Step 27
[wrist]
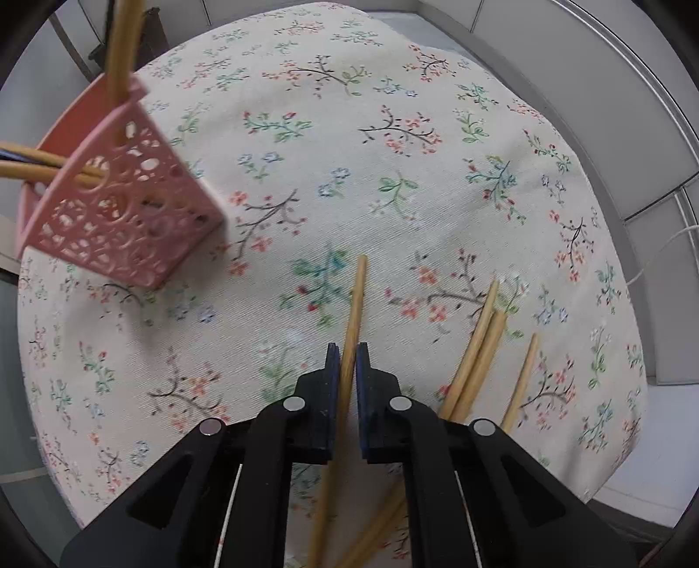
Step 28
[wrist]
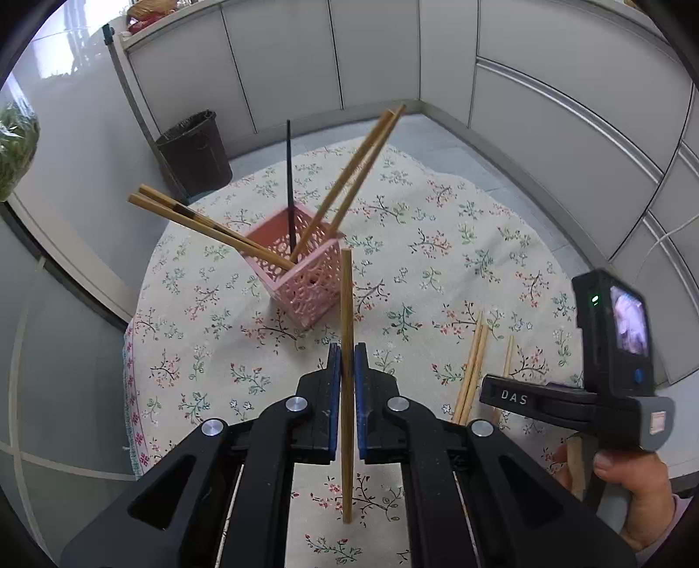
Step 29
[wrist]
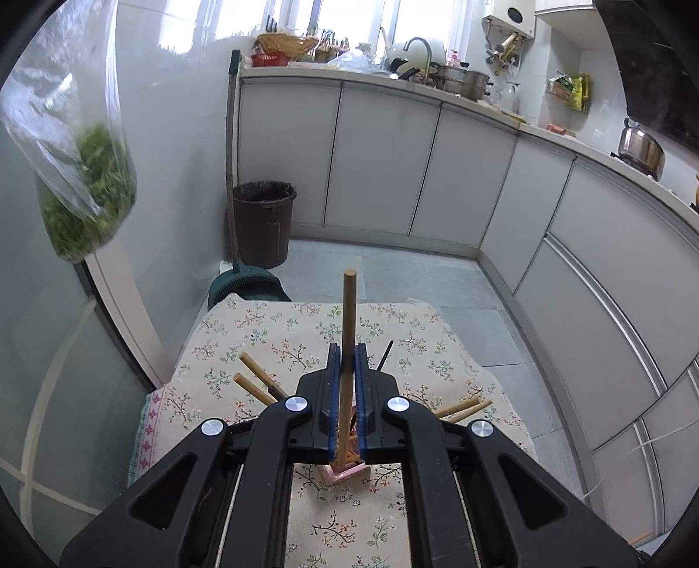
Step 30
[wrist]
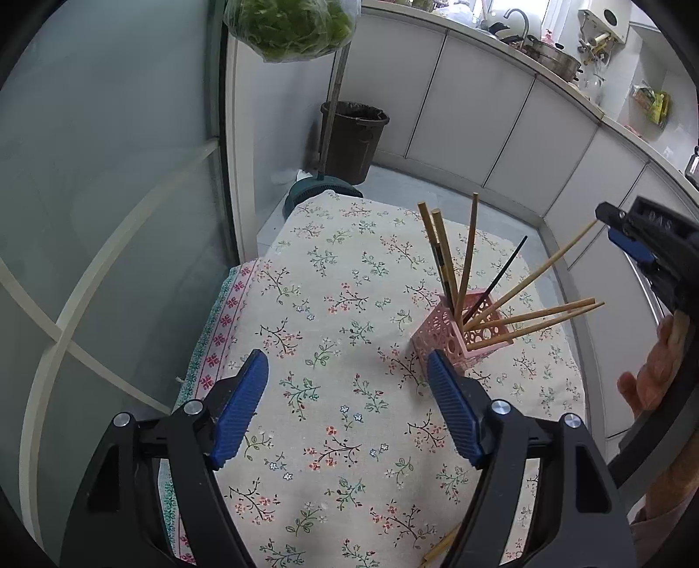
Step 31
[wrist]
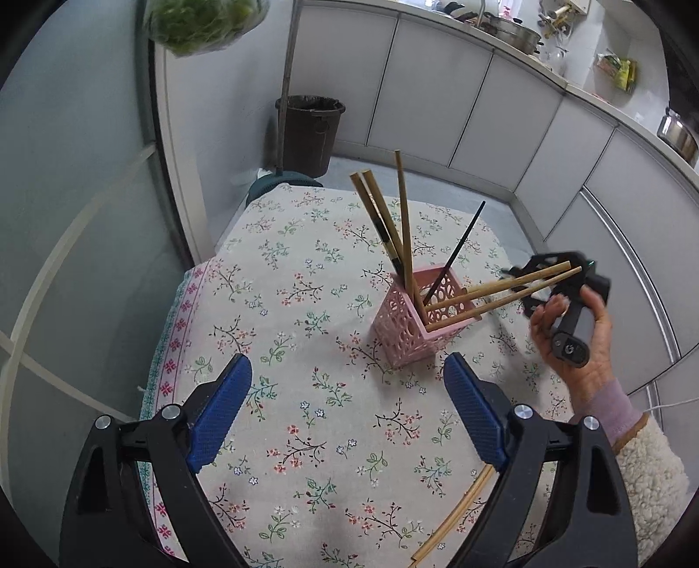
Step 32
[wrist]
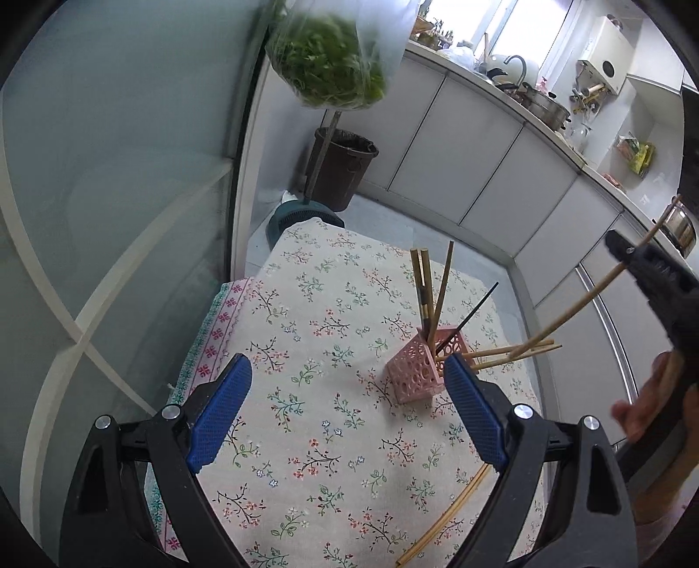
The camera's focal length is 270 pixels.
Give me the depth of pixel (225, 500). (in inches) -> Looks like 7.8 in.
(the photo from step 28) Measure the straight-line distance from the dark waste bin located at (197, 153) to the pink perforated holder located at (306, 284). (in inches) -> Approximately 33.2 in.
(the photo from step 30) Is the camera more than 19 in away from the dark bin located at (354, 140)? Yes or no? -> yes
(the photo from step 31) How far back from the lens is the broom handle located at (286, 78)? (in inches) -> I'd estimate 21.4 in.
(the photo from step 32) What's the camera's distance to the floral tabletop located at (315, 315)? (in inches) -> Approximately 16.1 in.
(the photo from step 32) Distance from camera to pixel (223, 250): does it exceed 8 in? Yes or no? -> yes
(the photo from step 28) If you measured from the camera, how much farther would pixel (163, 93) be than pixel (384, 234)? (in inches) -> My estimate is 12.1 in.
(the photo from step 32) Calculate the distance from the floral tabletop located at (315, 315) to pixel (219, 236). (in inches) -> Close to 7.4 in.
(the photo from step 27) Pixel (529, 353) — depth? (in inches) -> Roughly 5.0 in from the viewpoint.
